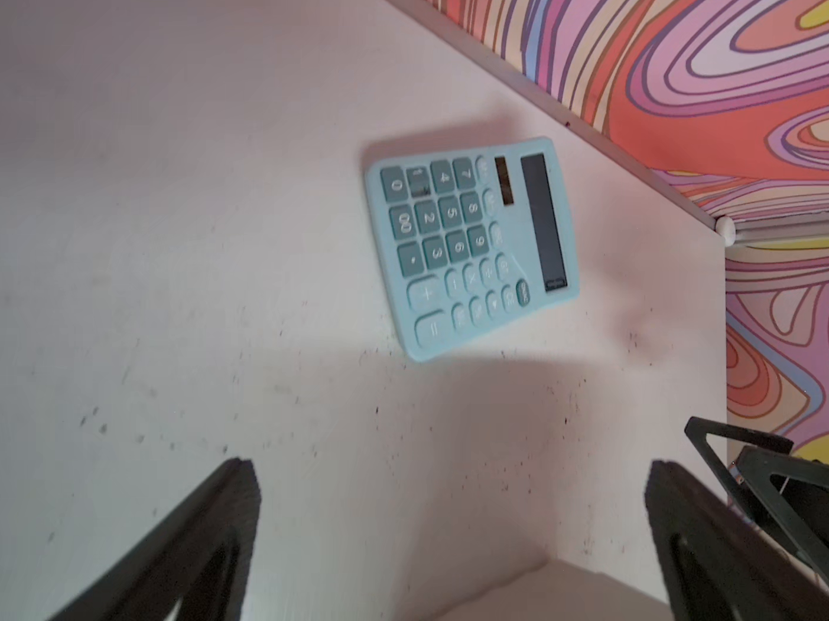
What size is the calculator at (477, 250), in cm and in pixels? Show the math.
Physical size ~ 11.6 cm
Endpoints: (456, 151), (494, 328)
Size in the image = sqrt((494 - 456)**2 + (328 - 151)**2) = 181 px
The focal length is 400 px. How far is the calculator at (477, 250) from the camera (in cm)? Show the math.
Distance = focal length * physical size / size in the image = 400 * 11.6 / 181 = 25.6 cm
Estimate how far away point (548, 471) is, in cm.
33.6
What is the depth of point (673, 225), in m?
0.536
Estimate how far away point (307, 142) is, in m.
0.220
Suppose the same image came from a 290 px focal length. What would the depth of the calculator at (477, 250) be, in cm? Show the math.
Distance = focal length * physical size / size in the image = 290 * 11.6 / 181 = 18.6 cm
